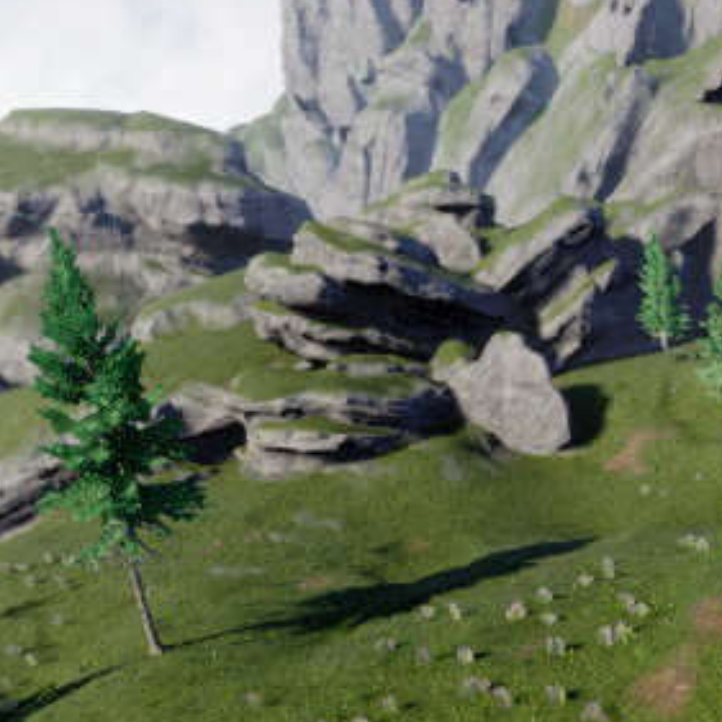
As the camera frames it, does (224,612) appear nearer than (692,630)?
No

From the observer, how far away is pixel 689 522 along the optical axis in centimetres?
4249

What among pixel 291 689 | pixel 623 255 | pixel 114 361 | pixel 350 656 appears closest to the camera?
pixel 291 689

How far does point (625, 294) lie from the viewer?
7302cm

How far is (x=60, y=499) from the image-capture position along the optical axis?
96.6 ft

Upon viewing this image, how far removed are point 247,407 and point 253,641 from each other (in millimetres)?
25145

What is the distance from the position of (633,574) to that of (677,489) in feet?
68.2

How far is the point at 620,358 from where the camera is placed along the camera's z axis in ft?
220

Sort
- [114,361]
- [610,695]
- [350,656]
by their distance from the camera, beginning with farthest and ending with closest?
[114,361] → [350,656] → [610,695]

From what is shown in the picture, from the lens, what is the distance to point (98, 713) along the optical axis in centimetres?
2591

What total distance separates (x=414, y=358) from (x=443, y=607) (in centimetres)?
3254

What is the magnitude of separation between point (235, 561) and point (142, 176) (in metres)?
48.5

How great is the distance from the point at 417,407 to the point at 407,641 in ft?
101

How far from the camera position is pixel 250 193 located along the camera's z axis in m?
79.8

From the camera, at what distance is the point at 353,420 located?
55.0 metres

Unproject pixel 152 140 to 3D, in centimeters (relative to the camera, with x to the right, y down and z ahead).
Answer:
(-1975, -2090, 8430)

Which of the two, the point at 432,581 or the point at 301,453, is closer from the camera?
the point at 432,581

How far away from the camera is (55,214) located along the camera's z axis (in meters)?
78.9

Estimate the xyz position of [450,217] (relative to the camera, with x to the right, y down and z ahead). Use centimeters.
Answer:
(760, -1141, 6813)

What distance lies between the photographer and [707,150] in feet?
235

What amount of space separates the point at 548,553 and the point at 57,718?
70.6 ft

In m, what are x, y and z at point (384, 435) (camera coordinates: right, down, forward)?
(1.71, 5.19, 54.69)
